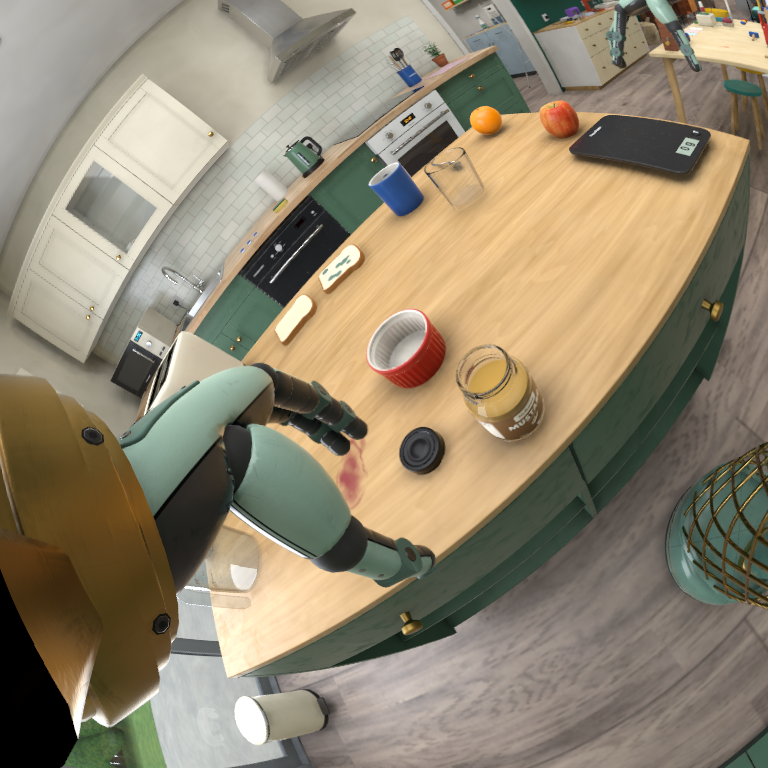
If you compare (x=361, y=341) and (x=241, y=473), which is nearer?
(x=241, y=473)

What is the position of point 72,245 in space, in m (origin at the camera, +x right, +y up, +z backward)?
(-1.946, 0.865, -1.275)

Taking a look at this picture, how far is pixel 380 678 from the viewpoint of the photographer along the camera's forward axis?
0.982 meters

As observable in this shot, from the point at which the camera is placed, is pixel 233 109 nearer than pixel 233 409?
No

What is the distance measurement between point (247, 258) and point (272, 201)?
28.14 inches

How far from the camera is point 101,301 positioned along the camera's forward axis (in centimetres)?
156.2

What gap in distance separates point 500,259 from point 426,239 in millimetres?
179

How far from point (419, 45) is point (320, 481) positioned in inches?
122.75

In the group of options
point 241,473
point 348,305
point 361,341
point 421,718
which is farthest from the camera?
point 421,718

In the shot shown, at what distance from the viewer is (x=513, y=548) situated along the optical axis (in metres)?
0.395

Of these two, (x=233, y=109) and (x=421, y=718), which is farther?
(x=233, y=109)

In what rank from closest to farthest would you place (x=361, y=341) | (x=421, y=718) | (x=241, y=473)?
(x=241, y=473) → (x=361, y=341) → (x=421, y=718)

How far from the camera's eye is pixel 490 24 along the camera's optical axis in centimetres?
263.6

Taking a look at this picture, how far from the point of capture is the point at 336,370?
0.516 metres

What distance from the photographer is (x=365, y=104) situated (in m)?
1.828

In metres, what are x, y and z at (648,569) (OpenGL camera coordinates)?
(0.810, -0.568, -0.667)

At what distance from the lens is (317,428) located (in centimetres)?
17.0

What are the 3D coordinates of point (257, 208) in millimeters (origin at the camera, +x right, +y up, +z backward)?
(-899, 1247, -2004)

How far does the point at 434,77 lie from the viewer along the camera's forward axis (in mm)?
1505

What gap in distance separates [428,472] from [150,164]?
2.193 meters

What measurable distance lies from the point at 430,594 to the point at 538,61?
4187 millimetres

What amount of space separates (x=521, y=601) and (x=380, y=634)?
0.743m

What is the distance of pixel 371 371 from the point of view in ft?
1.510
